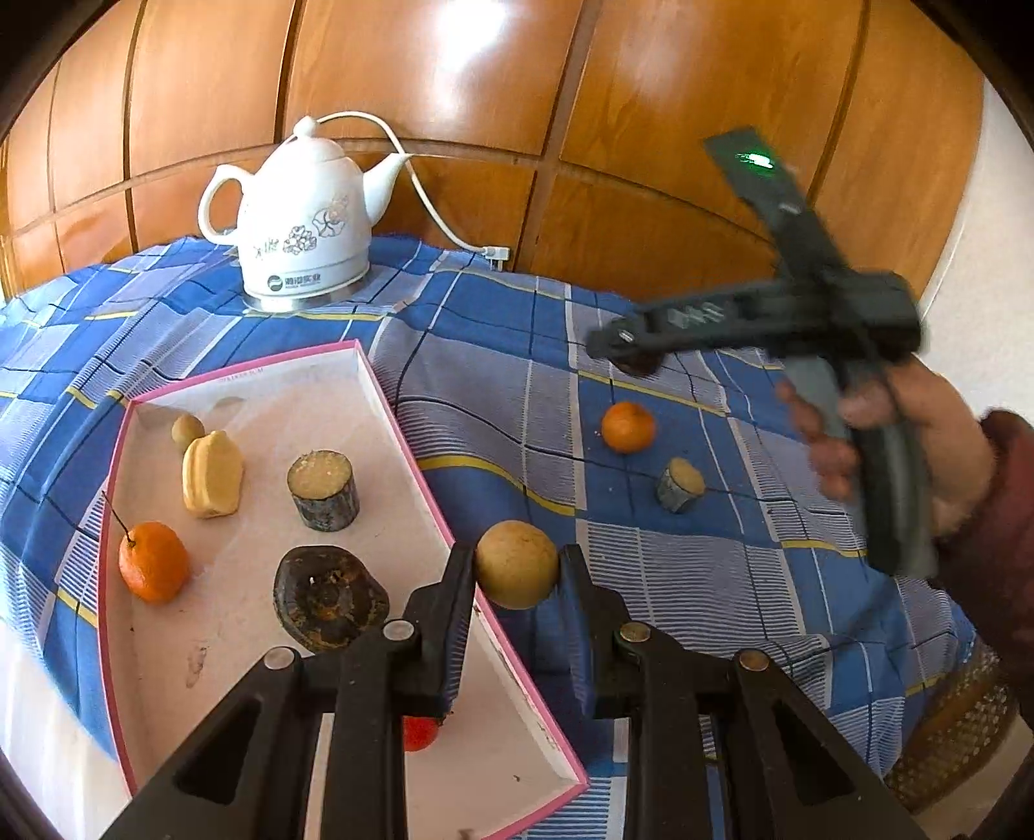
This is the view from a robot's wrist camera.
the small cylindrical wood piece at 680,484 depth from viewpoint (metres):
0.247
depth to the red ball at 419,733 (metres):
0.118
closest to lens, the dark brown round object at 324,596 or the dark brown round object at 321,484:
dark brown round object at 324,596
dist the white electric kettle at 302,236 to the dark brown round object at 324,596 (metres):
0.317
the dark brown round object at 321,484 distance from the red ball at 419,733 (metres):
0.123
